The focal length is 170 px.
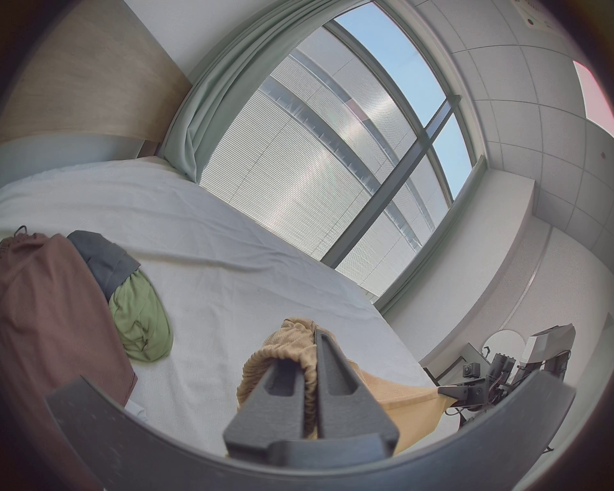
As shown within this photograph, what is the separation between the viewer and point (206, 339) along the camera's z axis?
0.833 feet

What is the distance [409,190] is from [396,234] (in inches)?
18.76

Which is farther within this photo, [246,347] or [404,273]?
[404,273]

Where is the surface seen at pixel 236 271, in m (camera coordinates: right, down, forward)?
(-0.220, 0.081, 0.495)

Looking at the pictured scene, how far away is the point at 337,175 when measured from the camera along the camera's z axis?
49.65 inches

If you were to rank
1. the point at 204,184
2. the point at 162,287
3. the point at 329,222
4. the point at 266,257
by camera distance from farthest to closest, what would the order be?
the point at 329,222
the point at 204,184
the point at 266,257
the point at 162,287

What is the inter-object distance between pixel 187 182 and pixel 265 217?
1.916 ft

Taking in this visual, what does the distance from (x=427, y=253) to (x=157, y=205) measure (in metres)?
2.353

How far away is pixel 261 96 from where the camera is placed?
81.5 cm

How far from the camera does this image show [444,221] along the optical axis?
1.665 m

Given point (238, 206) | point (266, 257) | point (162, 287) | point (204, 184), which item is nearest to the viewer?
point (162, 287)

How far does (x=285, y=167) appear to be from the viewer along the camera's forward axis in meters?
1.096

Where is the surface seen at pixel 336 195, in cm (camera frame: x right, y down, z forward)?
(25.2, -42.3, 133.9)

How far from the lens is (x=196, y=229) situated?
509 millimetres

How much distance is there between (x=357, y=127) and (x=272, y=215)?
98.3 cm

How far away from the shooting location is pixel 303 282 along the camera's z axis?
2.577 feet

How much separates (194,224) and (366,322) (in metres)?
0.974

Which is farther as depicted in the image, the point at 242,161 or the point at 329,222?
the point at 329,222

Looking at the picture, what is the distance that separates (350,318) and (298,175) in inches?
39.10

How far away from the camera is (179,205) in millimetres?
547

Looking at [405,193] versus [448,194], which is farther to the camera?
[448,194]

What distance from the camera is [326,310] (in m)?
0.685

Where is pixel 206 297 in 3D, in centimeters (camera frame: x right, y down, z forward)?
(-22.8, 11.9, 33.4)
